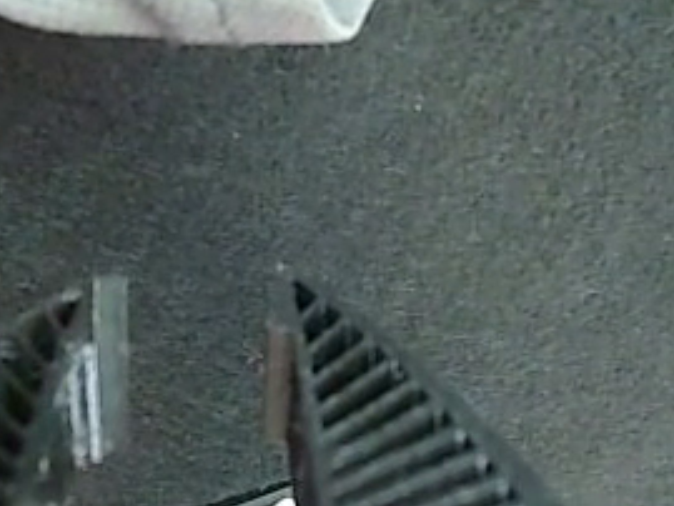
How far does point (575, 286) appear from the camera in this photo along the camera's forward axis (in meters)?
0.24

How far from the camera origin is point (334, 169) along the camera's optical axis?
205 millimetres

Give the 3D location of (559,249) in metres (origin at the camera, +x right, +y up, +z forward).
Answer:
(0.043, 0.001, 0.229)

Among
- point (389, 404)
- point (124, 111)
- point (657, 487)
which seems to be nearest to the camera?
point (389, 404)

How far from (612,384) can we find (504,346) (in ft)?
0.10

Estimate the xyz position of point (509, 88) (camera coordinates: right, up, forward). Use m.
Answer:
(0.030, 0.029, 0.200)

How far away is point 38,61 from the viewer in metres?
0.18

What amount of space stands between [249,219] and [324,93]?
0.03 m

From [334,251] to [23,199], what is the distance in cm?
5.9

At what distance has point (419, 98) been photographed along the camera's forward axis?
0.20 meters

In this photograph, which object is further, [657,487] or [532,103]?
[657,487]

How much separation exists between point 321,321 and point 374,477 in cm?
3.0

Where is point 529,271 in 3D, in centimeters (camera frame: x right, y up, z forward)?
(3.8, -0.3, 23.1)

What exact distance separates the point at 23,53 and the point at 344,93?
54mm

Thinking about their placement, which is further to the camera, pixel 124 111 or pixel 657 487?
pixel 657 487

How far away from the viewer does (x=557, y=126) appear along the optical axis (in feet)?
0.68

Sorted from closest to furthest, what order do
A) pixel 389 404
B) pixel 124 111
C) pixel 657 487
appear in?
pixel 389 404 → pixel 124 111 → pixel 657 487

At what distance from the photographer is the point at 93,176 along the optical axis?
19.7 cm

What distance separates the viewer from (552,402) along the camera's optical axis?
0.851 feet

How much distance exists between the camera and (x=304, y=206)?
8.26 inches

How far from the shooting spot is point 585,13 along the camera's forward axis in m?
0.19

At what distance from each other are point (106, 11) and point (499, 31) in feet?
0.33
